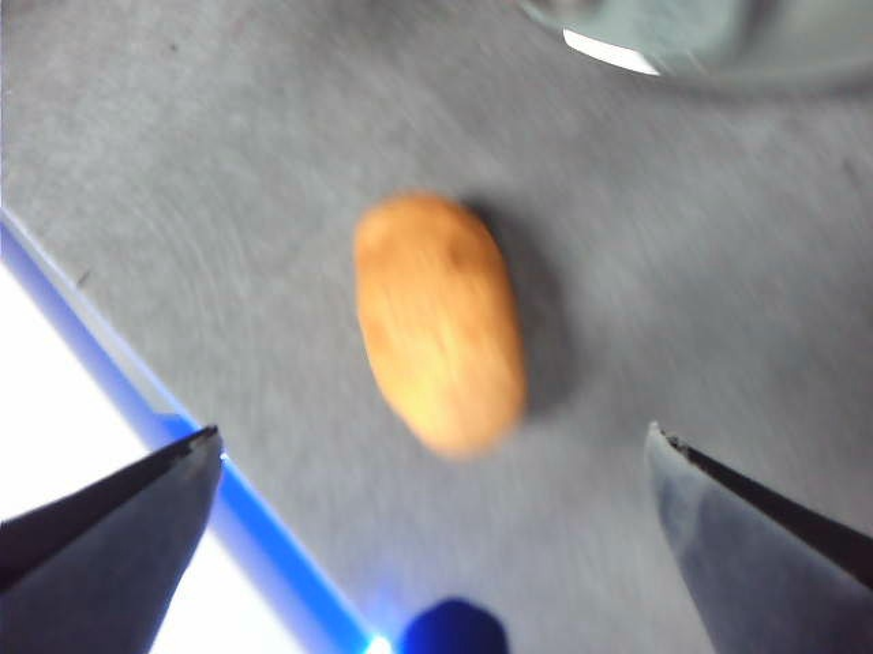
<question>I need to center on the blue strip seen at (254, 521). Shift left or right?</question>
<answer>left</answer>
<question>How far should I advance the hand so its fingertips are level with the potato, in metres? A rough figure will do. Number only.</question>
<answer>0.08</answer>
